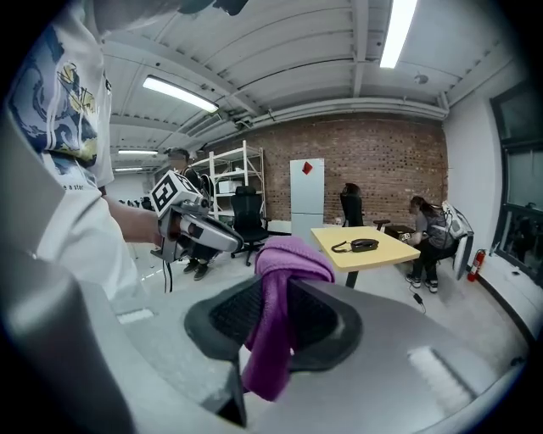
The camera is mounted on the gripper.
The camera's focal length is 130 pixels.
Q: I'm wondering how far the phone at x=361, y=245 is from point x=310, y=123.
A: 2.4 m
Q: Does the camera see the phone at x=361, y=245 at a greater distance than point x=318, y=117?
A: no
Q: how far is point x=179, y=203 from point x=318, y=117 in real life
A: 2.7 m
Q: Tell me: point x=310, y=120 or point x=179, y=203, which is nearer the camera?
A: point x=179, y=203
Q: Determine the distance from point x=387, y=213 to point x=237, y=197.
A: 2.6 m
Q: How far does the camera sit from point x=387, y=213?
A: 1.9 m
